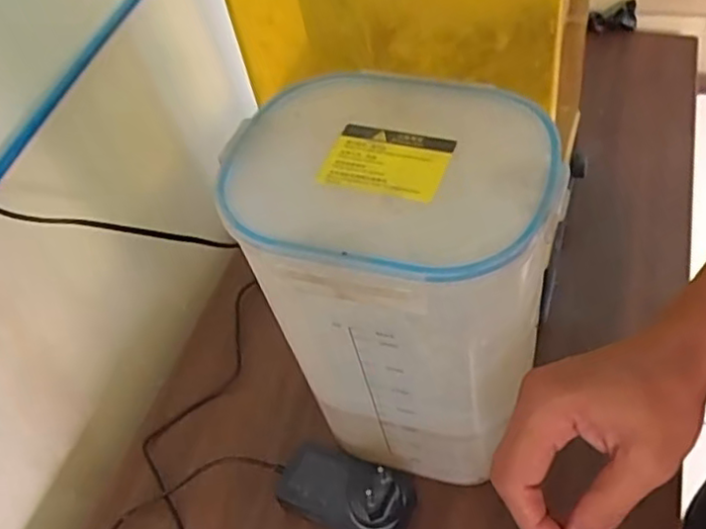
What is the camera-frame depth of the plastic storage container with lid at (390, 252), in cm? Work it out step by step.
Opposite edges: (390, 74), (390, 466)
Physical size across the view ≈ 27.3 cm
Size in the image = 466 − 74 = 392 px
Focal length ≈ 680 px
Depth = focal length × physical size / size in the image = 680 × 27.3 / 392 = 47.4 cm
